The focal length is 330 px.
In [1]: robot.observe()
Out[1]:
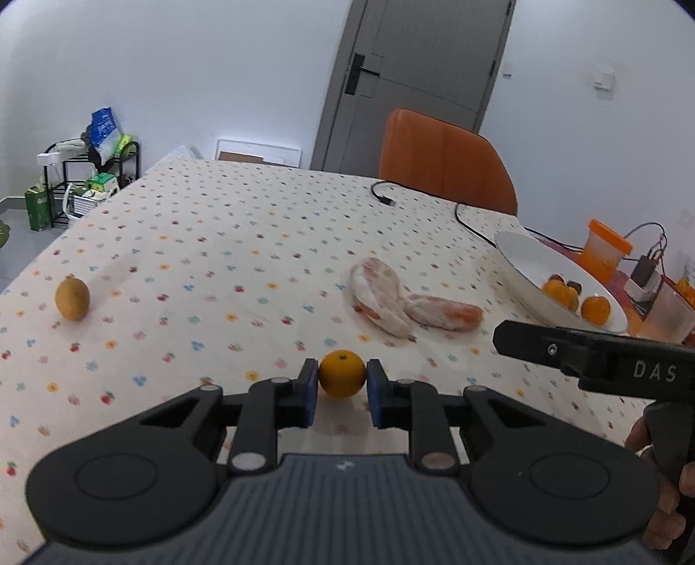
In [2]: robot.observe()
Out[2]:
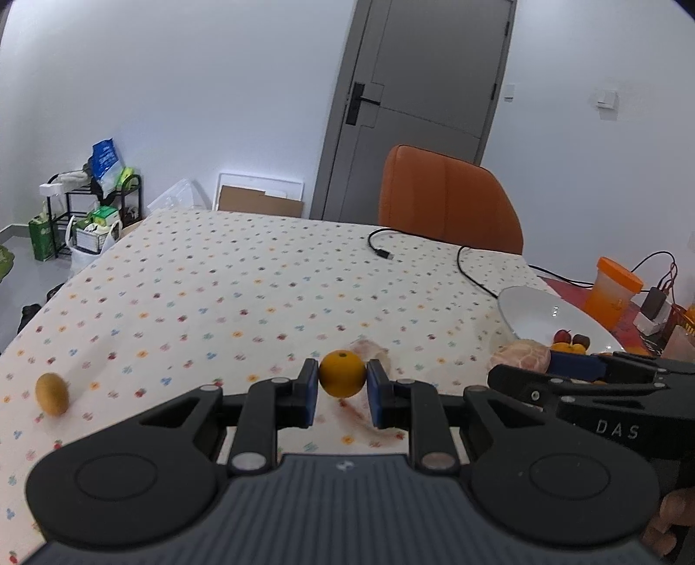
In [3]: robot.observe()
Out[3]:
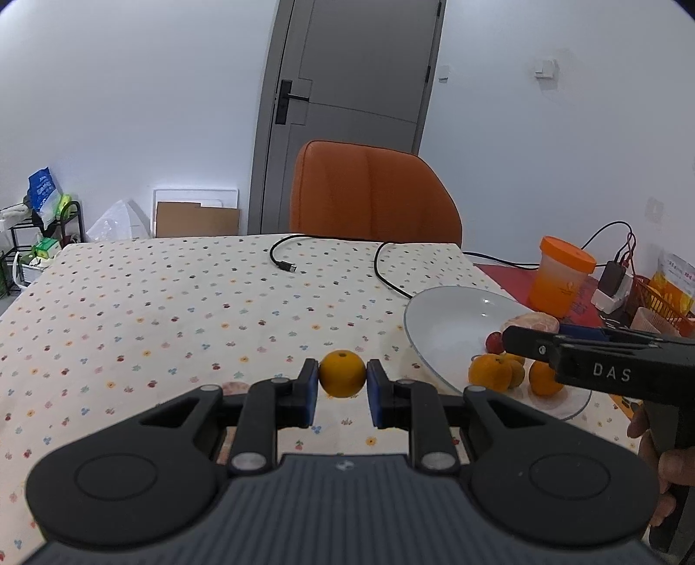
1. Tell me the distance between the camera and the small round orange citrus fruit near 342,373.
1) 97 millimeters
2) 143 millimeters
2)
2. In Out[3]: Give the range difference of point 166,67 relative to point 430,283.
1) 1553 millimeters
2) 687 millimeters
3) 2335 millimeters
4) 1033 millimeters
2)
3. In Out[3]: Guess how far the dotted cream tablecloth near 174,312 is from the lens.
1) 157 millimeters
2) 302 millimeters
2)
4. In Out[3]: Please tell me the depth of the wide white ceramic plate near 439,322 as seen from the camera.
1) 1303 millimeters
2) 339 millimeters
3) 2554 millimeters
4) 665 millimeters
2)
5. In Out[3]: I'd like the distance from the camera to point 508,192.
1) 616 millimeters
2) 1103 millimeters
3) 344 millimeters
2)
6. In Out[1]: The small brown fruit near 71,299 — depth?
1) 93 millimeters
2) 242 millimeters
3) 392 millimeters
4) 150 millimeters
4)
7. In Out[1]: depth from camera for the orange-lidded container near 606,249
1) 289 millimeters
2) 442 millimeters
2)
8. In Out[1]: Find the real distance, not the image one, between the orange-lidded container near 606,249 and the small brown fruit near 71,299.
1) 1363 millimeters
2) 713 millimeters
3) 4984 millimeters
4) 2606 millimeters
2)
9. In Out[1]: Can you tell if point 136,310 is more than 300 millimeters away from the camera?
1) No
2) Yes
1)
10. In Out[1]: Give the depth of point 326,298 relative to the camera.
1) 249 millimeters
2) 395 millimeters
1)
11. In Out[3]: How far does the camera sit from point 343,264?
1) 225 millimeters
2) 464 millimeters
2)
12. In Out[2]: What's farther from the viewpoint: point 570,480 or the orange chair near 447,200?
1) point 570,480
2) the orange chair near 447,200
2)
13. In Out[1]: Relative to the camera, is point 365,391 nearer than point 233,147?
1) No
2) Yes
2)
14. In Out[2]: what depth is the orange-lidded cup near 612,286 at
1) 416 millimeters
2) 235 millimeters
1)
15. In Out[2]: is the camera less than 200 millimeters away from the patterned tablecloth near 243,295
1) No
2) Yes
1)
